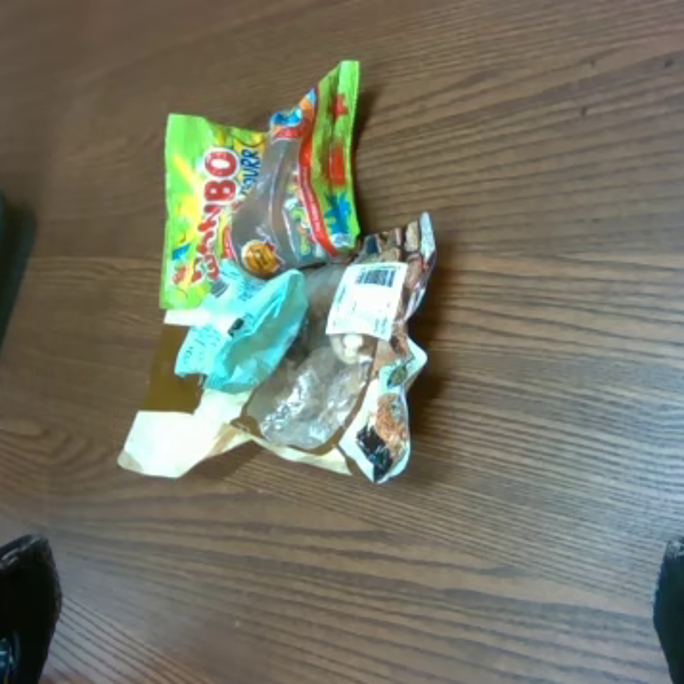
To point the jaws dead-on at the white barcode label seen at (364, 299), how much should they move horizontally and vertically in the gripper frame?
Right by 0.005 meters, then down by 0.053 meters.
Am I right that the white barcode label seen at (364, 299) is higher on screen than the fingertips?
Yes.
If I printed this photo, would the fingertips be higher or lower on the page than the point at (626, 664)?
Higher.
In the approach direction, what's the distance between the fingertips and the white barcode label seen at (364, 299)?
0.257 meters.
